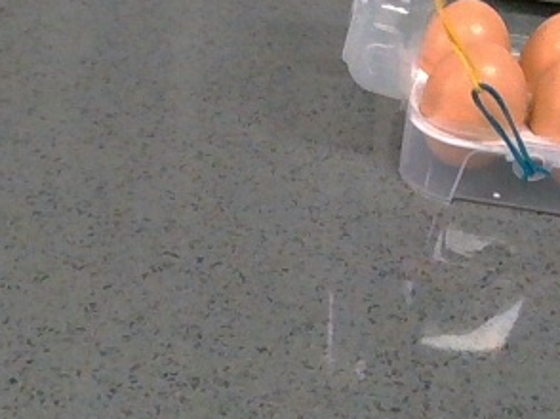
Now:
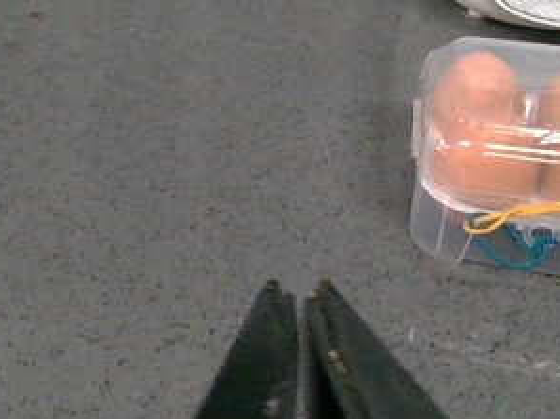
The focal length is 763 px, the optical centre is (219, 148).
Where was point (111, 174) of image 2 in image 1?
[99, 121]
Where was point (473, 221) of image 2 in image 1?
[462, 154]
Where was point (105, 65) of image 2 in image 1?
[94, 28]
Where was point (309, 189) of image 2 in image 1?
[298, 135]
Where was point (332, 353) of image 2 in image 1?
on the gripper
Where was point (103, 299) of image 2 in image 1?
[90, 231]
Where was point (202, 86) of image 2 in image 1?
[192, 47]
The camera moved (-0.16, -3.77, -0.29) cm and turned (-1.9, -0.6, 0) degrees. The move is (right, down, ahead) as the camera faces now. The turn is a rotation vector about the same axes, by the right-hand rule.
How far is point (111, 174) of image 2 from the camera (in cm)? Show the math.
In image 1: (99, 121)
Lens distortion: small
Corrected for the turn = (99, 121) rotated by (1.9, 0.6, 0) degrees = (107, 96)
Parallax in y = 96 - 174 = -78 px
Pixels from centre = 96 - 148 = -52 px
Depth = (focal length * move down - pixels from centre * move ahead) / parallax = (763 * (-3.77) - (-52) * (-0.29)) / (-78) = (-2876.51 - 15.08) / (-78) = -2891.59 / (-78) = 37.1 cm
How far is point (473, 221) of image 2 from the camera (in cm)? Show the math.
In image 1: (462, 154)
Lens distortion: small
Corrected for the turn = (462, 154) rotated by (1.9, 0.6, 0) degrees = (471, 129)
Parallax in y = 129 - 221 = -92 px
Pixels from centre = 129 - 148 = -19 px
Depth = (focal length * move down - pixels from centre * move ahead) / parallax = (763 * (-3.77) - (-19) * (-0.29)) / (-92) = (-2876.51 - 5.51) / (-92) = -2882.02 / (-92) = 31.3 cm
